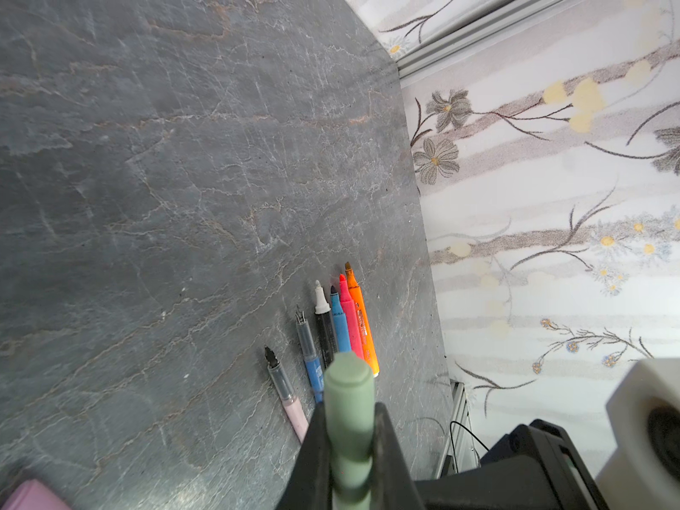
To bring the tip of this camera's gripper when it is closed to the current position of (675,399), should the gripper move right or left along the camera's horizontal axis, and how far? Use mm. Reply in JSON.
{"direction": "right", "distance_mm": 80}

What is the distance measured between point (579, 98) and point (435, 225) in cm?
33.9

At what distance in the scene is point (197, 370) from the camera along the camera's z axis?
0.525 ft

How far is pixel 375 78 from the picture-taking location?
1.522 ft

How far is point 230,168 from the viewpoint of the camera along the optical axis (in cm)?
19.6

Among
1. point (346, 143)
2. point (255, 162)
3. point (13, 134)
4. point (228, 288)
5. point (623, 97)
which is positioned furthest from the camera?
point (623, 97)

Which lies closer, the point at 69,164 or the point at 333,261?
the point at 69,164

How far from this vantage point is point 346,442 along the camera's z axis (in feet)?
0.232

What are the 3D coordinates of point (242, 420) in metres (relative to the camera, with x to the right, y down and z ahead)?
(-0.060, 0.096, 0.179)

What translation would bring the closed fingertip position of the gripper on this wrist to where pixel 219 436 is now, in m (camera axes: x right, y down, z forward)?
(-0.072, 0.047, 0.069)

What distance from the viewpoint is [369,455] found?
2.94 inches

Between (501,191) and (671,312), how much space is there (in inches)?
13.90

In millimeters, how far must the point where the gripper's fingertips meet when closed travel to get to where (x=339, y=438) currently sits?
26

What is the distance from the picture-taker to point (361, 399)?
0.220 feet

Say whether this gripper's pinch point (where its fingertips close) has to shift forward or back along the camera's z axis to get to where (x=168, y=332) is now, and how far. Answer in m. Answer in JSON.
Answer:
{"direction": "forward", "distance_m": 0.054}

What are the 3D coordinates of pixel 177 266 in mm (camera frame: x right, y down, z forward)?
(-88, 6, 158)

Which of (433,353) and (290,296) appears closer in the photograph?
(290,296)

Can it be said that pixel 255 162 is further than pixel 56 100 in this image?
Yes

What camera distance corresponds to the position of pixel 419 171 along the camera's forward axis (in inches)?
26.75

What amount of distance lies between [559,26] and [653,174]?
30.3cm

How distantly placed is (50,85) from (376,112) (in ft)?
1.291

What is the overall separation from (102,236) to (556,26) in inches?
29.44

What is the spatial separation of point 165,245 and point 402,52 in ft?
2.161

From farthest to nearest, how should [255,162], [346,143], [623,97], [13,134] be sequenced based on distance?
[623,97] > [346,143] > [255,162] > [13,134]

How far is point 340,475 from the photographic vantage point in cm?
7.4

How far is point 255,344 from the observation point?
0.640 ft

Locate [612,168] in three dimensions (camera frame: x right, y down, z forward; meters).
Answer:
(0.497, -0.147, 0.502)
